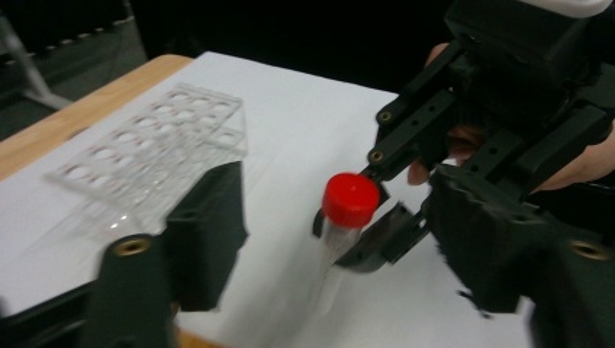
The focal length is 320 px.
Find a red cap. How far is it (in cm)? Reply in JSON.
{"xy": [351, 199], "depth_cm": 11.7}
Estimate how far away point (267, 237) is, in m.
0.284
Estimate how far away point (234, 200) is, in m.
0.091
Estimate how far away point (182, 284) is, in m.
0.077
